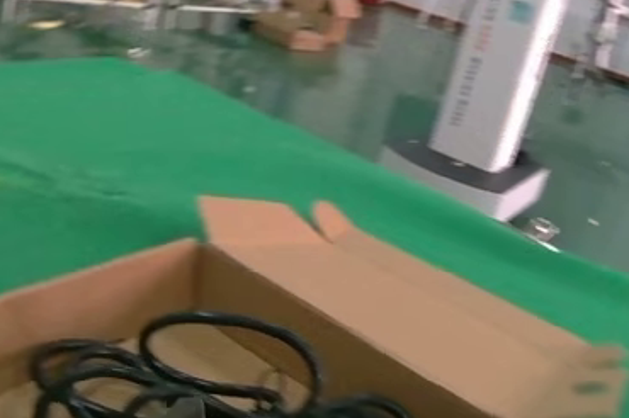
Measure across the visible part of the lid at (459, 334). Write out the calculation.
Physical span: about 30.6 cm
Endpoints: (201, 206), (615, 412)
Apparent span = sqrt((615 - 201)^2 + (412 - 206)^2) = 462 px
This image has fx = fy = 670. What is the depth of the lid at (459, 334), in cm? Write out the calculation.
Distance from the camera = focal length * physical span / apparent span = 670 * 30.6 / 462 = 44.4 cm
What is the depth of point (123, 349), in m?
0.377
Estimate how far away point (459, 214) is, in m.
0.734
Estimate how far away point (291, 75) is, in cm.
425.0
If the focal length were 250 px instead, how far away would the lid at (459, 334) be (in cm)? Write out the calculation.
Distance from the camera = focal length * physical span / apparent span = 250 * 30.6 / 462 = 16.6 cm
